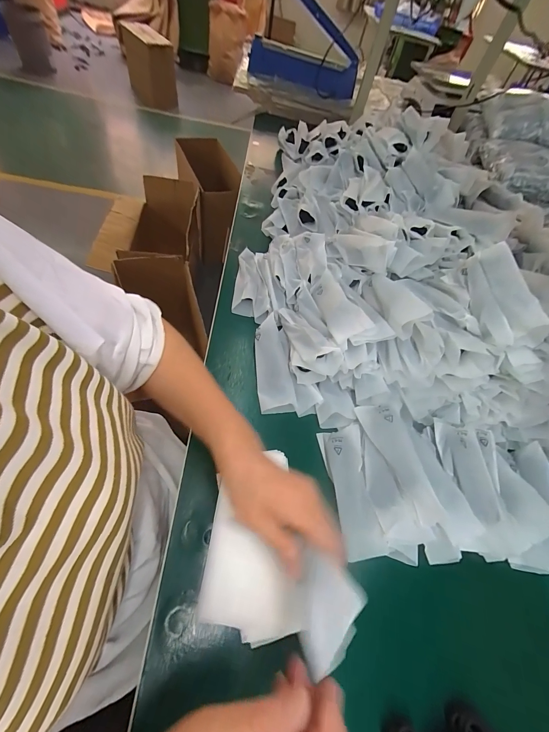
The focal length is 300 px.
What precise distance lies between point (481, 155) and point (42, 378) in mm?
1208

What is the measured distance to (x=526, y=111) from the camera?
85.0 cm

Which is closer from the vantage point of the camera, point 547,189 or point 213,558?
point 213,558

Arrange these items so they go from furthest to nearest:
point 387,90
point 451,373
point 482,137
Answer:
point 387,90
point 482,137
point 451,373

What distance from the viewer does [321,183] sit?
72.9 centimetres

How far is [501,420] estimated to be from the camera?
1.450 ft

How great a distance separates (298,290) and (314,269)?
4.6cm

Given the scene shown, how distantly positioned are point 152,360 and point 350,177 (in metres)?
0.652

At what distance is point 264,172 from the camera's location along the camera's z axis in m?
0.840

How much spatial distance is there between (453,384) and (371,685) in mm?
343

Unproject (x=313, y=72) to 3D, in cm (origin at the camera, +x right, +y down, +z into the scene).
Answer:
(14.3, -108.3, 110.6)

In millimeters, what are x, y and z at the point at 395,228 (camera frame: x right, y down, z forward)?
(194, -222, 482)

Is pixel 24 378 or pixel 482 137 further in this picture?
pixel 482 137

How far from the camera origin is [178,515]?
1.129ft

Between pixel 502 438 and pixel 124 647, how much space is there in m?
0.546

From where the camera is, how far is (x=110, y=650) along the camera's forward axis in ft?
0.996

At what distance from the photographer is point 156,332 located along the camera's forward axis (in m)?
0.347

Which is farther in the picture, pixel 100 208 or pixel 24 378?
pixel 100 208

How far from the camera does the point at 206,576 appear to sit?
0.319 meters

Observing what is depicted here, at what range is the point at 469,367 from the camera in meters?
0.380

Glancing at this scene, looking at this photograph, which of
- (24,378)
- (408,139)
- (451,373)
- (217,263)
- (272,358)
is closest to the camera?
(24,378)

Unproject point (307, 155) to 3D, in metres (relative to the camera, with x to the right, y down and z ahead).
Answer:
(0.087, -0.552, 0.787)

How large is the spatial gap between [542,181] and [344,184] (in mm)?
598
